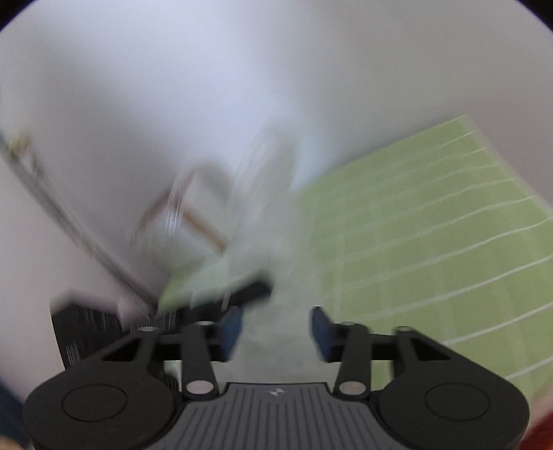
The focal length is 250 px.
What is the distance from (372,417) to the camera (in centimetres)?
4.4

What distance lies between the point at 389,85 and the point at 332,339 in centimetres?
41.7

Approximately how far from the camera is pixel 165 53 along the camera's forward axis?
319mm

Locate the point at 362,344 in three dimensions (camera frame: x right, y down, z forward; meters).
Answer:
(0.029, 0.031, 0.078)

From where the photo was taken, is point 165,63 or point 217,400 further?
point 165,63

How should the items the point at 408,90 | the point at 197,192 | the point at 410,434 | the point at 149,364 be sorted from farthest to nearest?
the point at 197,192
the point at 408,90
the point at 149,364
the point at 410,434

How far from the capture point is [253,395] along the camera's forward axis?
54 mm

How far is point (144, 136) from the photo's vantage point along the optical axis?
0.444m

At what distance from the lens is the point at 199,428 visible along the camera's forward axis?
4.2cm

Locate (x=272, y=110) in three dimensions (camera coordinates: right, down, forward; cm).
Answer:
(-0.6, -25.1, 40.5)

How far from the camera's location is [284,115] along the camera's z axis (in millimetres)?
408

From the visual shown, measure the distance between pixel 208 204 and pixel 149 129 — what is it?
0.207m

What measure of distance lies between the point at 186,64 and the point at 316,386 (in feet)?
1.590

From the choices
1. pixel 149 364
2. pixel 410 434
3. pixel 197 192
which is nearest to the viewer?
pixel 410 434

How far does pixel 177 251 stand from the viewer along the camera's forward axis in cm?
49.4

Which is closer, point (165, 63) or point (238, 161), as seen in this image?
point (165, 63)

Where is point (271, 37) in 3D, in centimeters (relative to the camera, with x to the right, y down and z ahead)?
(-0.7, -34.8, 30.6)

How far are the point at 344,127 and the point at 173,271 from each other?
1.552 ft

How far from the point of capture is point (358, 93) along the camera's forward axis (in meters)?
0.350

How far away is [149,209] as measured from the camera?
0.596 m

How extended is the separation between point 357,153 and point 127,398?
0.476 metres

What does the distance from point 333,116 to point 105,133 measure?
0.493 m

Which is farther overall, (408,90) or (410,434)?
(408,90)
